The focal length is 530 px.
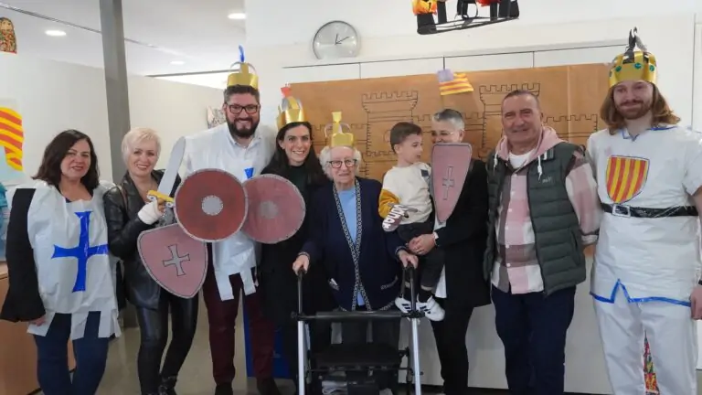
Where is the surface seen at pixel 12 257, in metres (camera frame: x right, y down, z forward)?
(-1.54, 0.27, 2.40)

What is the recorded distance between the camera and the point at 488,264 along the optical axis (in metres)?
2.50

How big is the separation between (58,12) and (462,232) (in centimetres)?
502

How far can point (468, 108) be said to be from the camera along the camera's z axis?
10.5 feet

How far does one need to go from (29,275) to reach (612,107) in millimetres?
2698

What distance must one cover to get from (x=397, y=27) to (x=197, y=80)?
328 inches

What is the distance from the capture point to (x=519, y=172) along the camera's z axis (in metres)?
2.35

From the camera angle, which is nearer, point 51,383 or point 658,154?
point 658,154

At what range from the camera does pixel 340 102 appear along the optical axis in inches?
134

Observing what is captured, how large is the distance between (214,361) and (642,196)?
2.34 m

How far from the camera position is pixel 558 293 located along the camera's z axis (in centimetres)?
233

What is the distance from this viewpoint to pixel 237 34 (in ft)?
22.4

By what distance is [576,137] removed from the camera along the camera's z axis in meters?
3.07

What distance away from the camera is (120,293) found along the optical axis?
2.69 m

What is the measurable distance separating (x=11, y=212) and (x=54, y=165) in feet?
0.91

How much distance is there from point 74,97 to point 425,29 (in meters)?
3.63

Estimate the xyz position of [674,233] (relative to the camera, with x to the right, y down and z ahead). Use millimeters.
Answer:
(1306, 146, 2133)

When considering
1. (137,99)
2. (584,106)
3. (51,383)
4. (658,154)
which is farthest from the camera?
(137,99)

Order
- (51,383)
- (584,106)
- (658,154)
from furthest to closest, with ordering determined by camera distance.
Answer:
(584,106)
(51,383)
(658,154)

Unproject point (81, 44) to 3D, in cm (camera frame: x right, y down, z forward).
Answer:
(-364, -207, 712)

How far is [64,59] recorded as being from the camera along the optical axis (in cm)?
834

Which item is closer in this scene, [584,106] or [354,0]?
[584,106]

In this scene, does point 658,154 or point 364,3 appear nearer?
point 658,154
